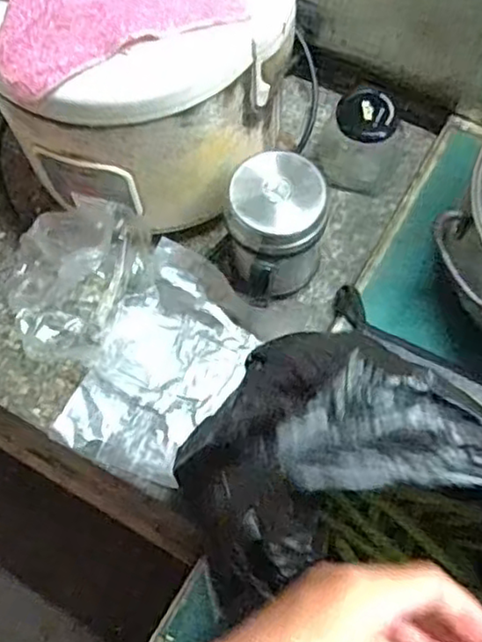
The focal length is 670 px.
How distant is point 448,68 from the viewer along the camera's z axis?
69.0cm

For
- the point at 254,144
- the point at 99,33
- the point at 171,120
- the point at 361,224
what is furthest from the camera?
the point at 361,224

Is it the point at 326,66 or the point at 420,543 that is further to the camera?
the point at 326,66

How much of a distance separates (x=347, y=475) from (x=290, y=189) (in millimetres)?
348

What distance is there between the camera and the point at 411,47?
69.2cm

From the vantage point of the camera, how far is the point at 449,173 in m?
0.693

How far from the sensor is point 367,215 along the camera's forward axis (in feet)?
2.244

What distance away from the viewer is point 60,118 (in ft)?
1.622

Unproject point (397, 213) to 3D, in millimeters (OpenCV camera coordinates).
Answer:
(158, -109, 683)

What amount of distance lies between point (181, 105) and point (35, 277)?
250mm

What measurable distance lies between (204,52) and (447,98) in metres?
0.349

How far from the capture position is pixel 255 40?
50.1 centimetres

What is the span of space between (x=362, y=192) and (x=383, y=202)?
24 mm

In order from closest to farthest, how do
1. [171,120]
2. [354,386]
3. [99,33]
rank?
[354,386] < [99,33] < [171,120]

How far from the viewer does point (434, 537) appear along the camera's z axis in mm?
503

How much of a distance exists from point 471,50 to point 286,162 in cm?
25.3

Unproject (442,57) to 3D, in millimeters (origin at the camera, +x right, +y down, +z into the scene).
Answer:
(203, -265, 683)

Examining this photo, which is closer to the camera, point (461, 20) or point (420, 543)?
point (420, 543)

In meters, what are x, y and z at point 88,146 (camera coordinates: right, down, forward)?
(-0.120, -0.137, 0.527)

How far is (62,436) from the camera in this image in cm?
60.4

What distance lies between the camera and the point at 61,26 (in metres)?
0.467

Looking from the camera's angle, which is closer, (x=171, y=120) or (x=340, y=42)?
(x=171, y=120)

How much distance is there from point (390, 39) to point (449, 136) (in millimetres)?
118
